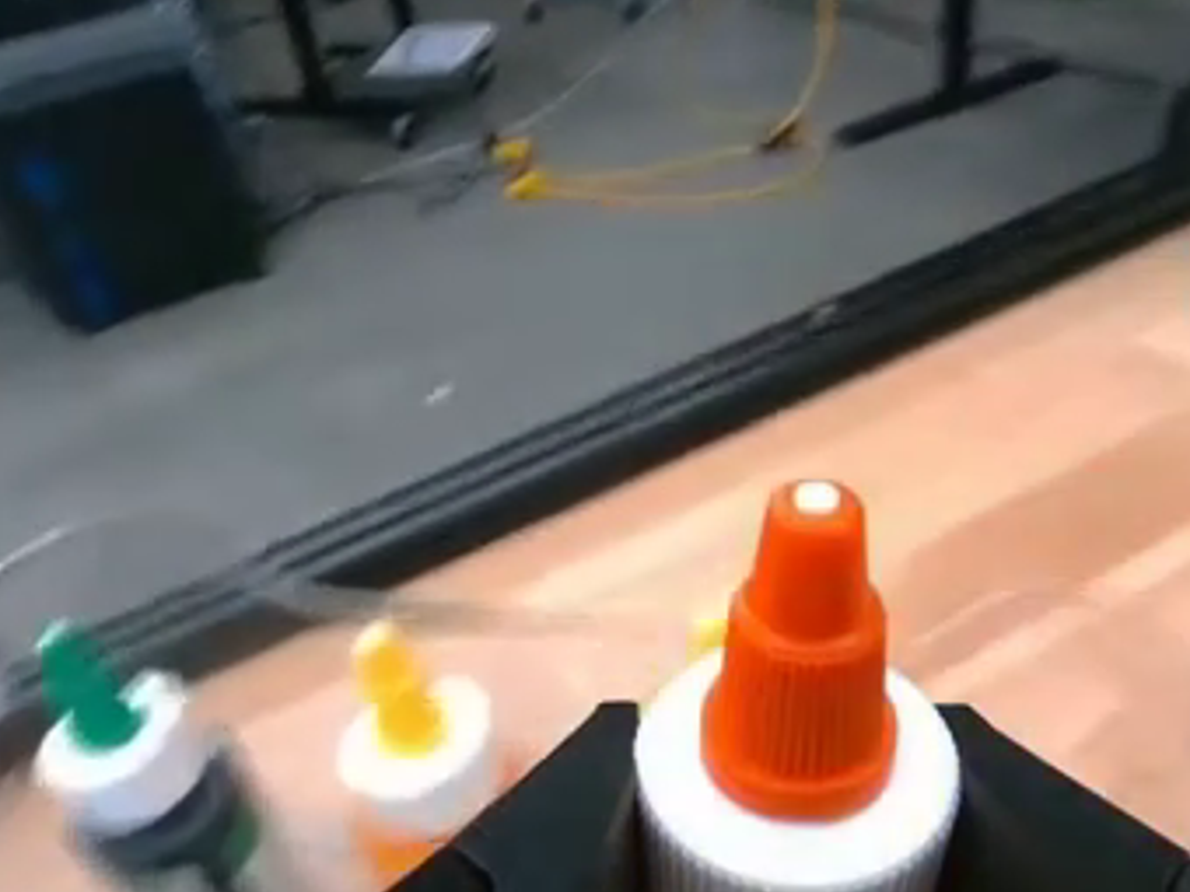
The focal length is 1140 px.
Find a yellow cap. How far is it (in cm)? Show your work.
Pixel: (390, 673)
Edges: (368, 626), (423, 754)
Apparent span = √((423 − 368)² + (754 − 626)²) = 139 px
Actual span ≈ 2.6 cm
Distance from the camera = focal length × actual span ÷ apparent span = 1140 × 2.6 ÷ 139 = 21.3 cm
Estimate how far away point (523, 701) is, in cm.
35.5
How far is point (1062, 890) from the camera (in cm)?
7.1
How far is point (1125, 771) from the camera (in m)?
0.311
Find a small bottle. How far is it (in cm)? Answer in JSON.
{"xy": [141, 774], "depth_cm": 22.0}
